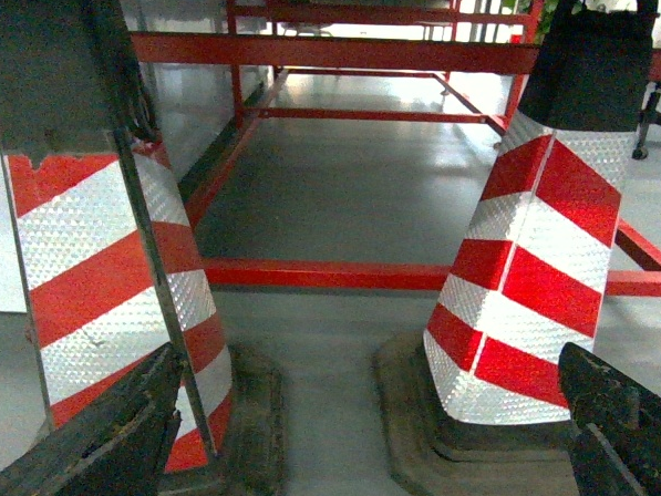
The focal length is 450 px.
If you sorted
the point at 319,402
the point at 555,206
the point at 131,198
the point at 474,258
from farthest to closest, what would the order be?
the point at 319,402 > the point at 474,258 > the point at 555,206 > the point at 131,198

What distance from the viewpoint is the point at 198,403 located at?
547 mm

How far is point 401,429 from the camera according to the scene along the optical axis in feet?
2.310

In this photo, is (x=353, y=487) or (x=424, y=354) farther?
(x=424, y=354)

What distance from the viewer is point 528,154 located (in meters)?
0.518

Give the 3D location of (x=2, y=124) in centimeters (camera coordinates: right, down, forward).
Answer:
(-27.6, -10.4, 38.3)

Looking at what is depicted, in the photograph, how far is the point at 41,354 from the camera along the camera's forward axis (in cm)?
45.3

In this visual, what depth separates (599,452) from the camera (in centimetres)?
8.4

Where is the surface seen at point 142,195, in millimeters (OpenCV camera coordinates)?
(-177, -50, 426)

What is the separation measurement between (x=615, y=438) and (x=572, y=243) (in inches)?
20.21

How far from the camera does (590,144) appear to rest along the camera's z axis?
0.491 m

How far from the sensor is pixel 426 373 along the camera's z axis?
763mm

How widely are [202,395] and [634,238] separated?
3.475ft

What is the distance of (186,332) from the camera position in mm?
506

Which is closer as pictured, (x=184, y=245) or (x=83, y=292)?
(x=83, y=292)

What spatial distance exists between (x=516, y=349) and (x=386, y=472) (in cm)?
27.6

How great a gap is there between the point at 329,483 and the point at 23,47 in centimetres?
63.8

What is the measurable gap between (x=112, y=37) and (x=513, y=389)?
616mm

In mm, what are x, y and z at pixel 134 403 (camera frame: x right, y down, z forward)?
(-37, 29, 83)

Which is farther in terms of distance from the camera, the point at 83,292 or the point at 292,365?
the point at 292,365

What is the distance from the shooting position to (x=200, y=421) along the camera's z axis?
55.5cm

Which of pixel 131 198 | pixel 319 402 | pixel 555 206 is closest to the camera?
pixel 131 198

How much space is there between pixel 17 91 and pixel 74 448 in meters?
0.402
